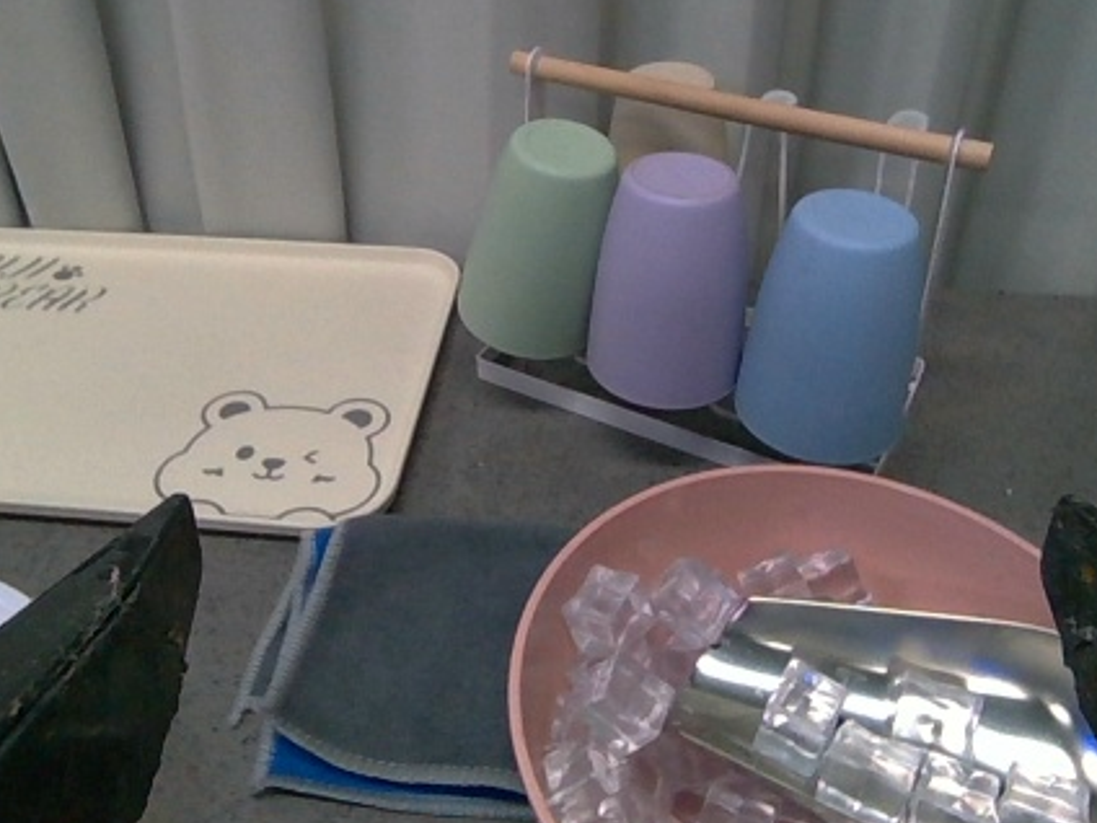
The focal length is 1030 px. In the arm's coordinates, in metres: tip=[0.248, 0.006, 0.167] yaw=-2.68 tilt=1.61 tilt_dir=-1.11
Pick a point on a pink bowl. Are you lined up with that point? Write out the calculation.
Pink bowl: at (580, 604)
Spot straight below the gripper: below the picture
Offset right in the picture ≈ 0.007 m
Offset up in the picture ≈ 0.185 m
Picture right, in the arm's axes = (cos(yaw), sin(yaw)) = (cos(-2.68), sin(-2.68)) = (-0.895, -0.445)
Picture up, in the arm's axes = (-sin(yaw), cos(yaw)) = (0.445, -0.895)
Move = offset right × picture right + offset up × picture up = 0.007 × (-0.895, -0.445) + 0.185 × (0.445, -0.895) = (0.076, -0.169) m
New position = tip + move = (0.248, 0.006) + (0.076, -0.169) = (0.324, -0.163) m
Length of the move = √(0.076² + (-0.169)²) = 0.185 m
Lined up (within 0.02 m)? 0.185 ≥ 0.02, so no
